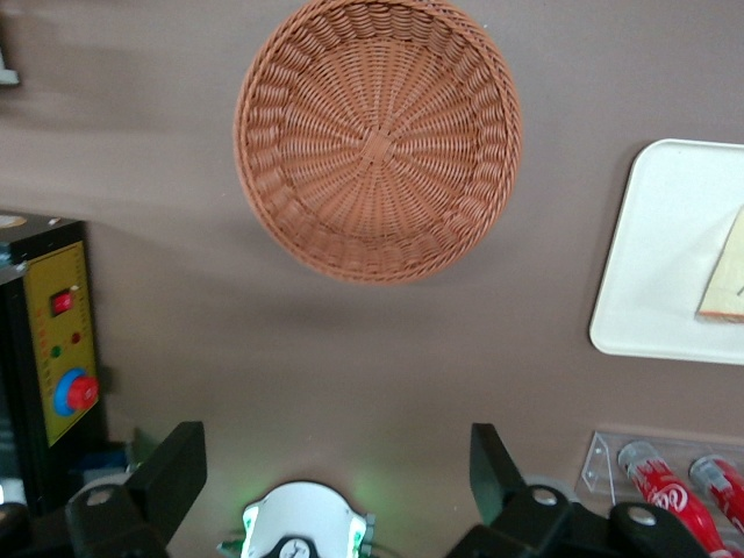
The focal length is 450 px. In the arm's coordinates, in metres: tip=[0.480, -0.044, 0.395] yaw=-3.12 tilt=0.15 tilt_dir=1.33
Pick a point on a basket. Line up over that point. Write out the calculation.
Basket: pixel (378, 121)
Going straight down, the gripper lands at: (375, 228)
Error right in the picture ≈ 0.005 m
Error up in the picture ≈ 0.118 m
Picture right, in the arm's axes = (cos(yaw), sin(yaw)) = (cos(-3.12), sin(-3.12)) = (-1.000, -0.022)
Picture up, in the arm's axes = (-sin(yaw), cos(yaw)) = (0.022, -1.000)
Move = error right × picture right + error up × picture up = 0.005 × (-1.000, -0.022) + 0.118 × (0.022, -1.000) = (-0.002, -0.118) m
Target = tip + move = (0.480, -0.044) + (-0.002, -0.118) = (0.478, -0.162) m
Distance to move = √((-0.002)² + (-0.118)²) = 0.118 m
Already lined up (within 0.02 m)? 0.118 ≥ 0.02, so no
